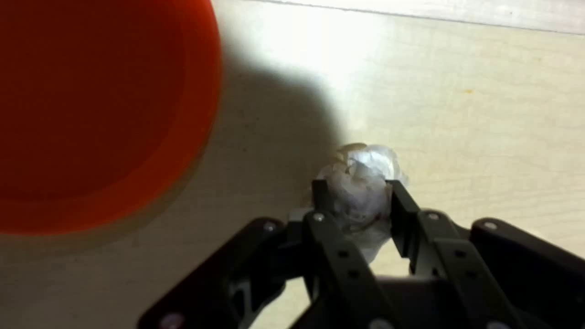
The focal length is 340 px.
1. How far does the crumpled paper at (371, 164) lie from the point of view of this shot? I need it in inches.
6.4 inches
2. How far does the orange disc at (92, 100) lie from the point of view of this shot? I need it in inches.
5.9 inches
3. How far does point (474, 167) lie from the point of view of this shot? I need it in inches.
8.2 inches
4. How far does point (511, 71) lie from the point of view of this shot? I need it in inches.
7.7 inches
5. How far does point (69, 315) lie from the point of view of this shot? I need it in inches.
7.0 inches
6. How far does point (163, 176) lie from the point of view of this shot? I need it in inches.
6.3 inches
